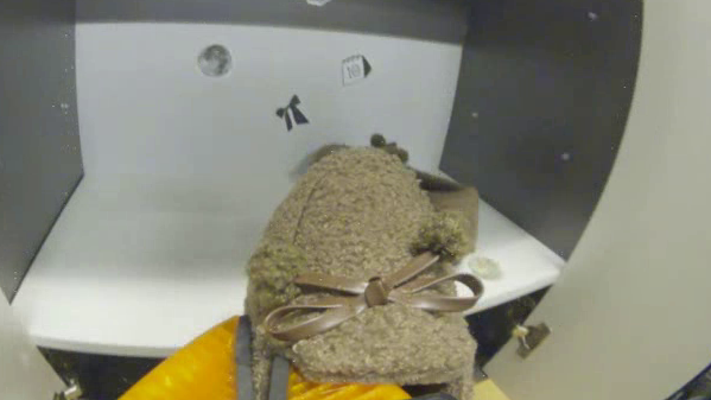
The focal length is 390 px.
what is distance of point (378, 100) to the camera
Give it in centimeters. 71.5
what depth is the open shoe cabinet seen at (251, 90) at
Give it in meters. 0.611
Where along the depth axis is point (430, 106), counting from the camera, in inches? 30.3
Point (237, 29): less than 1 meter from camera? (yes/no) Yes
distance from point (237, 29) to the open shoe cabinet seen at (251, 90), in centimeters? 12.6
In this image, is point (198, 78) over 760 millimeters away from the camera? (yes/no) No
